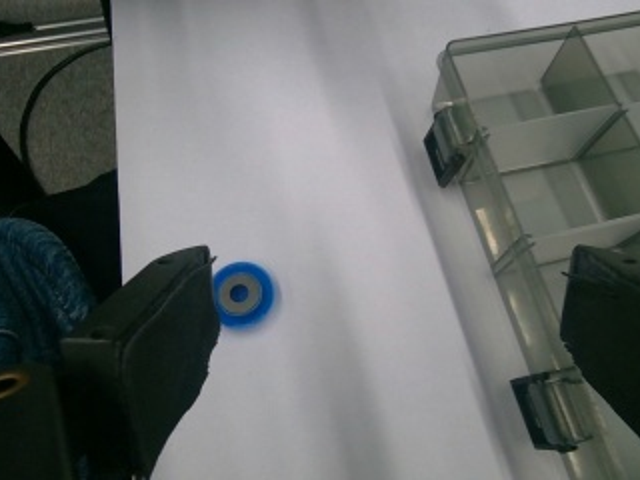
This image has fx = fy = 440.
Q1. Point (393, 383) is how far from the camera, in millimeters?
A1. 177mm

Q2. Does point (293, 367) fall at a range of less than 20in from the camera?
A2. Yes

